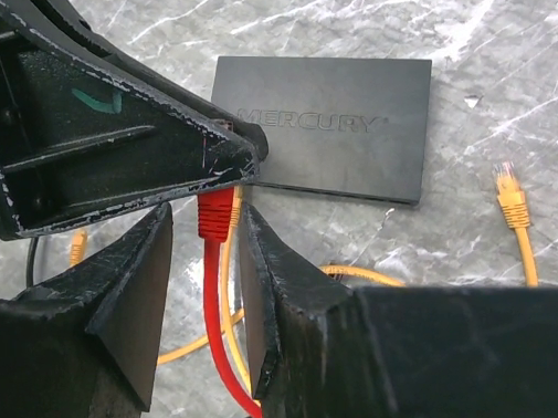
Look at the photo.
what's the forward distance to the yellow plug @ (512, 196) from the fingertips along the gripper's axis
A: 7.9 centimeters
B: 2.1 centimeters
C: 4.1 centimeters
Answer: A: 7.9 centimeters
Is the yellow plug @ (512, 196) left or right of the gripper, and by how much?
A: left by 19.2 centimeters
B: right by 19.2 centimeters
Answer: B: right by 19.2 centimeters
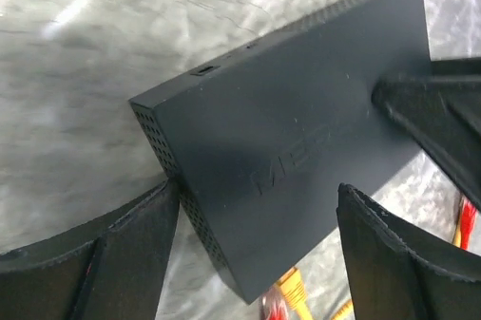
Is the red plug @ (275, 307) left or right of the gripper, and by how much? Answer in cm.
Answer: right by 0.8 centimeters
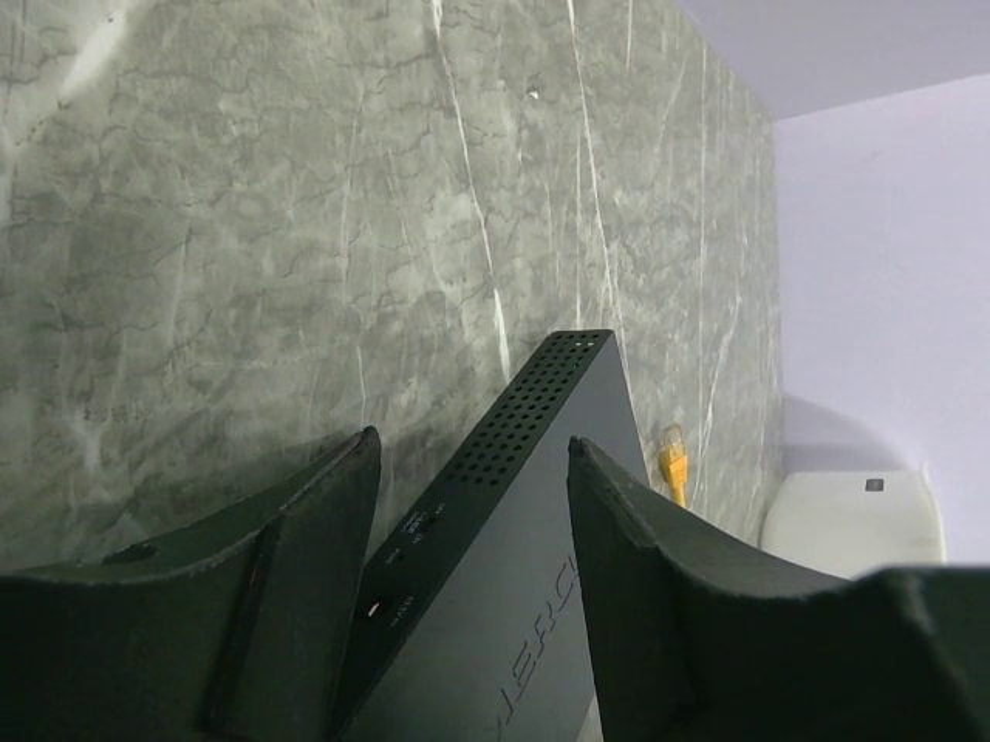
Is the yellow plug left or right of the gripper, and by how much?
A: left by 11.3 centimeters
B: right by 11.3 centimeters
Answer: B: right by 11.3 centimeters
